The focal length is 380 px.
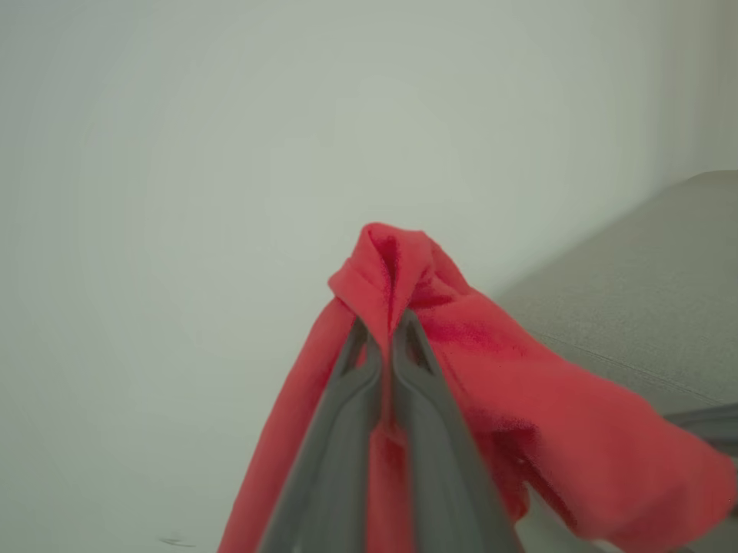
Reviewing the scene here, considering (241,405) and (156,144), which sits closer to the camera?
(156,144)

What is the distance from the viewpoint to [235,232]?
46.8cm

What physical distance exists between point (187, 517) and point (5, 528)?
20.1cm

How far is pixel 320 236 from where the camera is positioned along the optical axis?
0.53 metres

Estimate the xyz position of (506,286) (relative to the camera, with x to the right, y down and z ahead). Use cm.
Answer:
(29.0, 2.1, 77.6)

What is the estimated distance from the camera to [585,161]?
800mm

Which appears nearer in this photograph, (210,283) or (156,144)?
(156,144)

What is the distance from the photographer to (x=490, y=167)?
25.93 inches

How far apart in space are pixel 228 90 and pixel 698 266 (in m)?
0.71

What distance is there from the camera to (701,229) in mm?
661

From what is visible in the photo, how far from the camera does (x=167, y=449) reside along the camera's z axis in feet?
1.62

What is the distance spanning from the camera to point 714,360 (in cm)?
40.1

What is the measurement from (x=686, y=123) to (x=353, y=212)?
3.685ft

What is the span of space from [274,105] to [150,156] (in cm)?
14.9

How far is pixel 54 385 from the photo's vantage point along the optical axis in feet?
1.35

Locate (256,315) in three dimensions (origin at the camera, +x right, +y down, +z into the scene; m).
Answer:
(-0.148, 0.052, 0.510)

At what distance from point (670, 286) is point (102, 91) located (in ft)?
2.44

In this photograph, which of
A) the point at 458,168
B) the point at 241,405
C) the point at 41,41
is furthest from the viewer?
the point at 458,168

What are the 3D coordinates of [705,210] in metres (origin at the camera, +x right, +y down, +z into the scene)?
(0.731, -0.143, 0.749)

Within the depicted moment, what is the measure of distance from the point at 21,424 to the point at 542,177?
34.46 inches

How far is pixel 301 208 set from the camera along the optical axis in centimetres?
50.3

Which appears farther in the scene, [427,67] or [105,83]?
[427,67]

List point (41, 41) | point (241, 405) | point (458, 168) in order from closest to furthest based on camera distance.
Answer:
point (41, 41), point (241, 405), point (458, 168)
